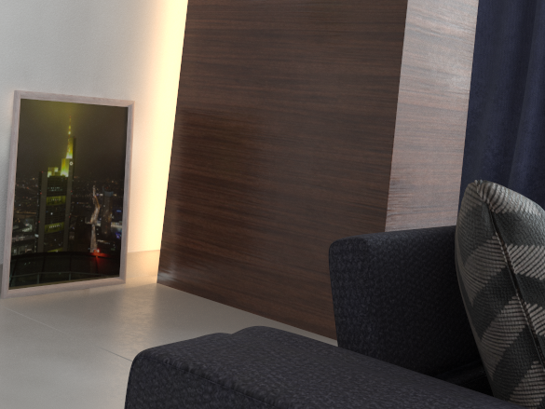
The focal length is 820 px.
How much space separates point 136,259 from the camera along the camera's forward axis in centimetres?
340

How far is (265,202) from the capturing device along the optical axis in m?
2.95

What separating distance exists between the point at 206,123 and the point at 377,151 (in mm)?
804

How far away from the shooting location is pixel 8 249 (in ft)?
9.57

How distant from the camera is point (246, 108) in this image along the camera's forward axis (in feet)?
9.87

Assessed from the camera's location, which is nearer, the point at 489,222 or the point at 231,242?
the point at 489,222

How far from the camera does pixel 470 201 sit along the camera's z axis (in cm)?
72

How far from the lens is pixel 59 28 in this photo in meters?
2.97

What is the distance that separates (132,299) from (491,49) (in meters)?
2.22

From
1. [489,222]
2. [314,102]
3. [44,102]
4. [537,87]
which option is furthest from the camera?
[537,87]

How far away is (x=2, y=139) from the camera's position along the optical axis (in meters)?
2.90

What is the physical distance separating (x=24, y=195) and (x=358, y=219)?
3.81 ft

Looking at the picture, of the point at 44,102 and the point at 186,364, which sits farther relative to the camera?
the point at 44,102

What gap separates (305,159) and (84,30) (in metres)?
0.97

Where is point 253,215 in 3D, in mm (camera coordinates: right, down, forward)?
(-65, 37, 2993)

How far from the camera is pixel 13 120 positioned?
2.89 m

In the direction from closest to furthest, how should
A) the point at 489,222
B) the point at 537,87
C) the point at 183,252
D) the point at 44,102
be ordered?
the point at 489,222 → the point at 44,102 → the point at 183,252 → the point at 537,87

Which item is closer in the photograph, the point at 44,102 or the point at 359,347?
the point at 359,347

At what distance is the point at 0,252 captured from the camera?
2973mm

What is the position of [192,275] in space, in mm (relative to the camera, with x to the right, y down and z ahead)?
(-297, 260, 3212)

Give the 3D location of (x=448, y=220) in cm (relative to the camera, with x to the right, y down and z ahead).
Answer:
(62, 6, 290)

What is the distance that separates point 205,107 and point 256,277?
674 mm

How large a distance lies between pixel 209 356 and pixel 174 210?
2500 millimetres
